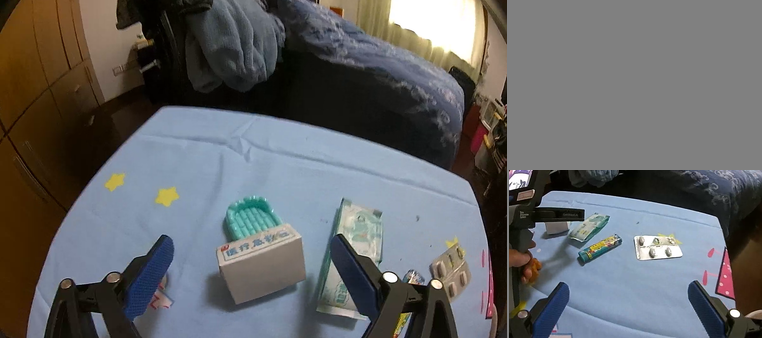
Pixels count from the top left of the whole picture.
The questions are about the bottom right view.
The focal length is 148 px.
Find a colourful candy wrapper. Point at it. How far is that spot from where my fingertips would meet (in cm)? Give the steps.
Where the fingertips would meet: at (630, 281), depth ≈ 12.9 cm
Colourful candy wrapper: at (600, 249), depth ≈ 24.6 cm
Forward = object depth − fingertip depth = 24.6 − 12.9 = 11.7 cm
Right of the fingertips ≈ -4.9 cm
Down from the fingertips ≈ -2.2 cm
Total distance = √(forward² + right² + down²) = √(11.7² + (-4.9)² + (-2.2)²) = 12.9 cm
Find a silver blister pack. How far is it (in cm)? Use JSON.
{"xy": [658, 247], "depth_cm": 26.3}
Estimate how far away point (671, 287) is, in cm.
20.1
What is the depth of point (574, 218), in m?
0.21
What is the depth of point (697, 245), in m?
0.27
